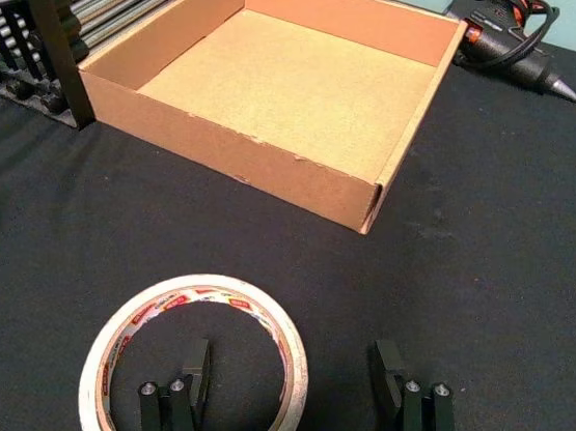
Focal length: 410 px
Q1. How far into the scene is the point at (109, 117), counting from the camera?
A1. approximately 0.265 m

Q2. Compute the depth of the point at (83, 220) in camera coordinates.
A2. approximately 0.222 m

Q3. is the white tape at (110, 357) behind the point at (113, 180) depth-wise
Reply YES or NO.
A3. NO

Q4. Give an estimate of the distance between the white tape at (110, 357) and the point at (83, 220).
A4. approximately 0.087 m

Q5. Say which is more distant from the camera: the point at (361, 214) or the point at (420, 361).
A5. the point at (361, 214)

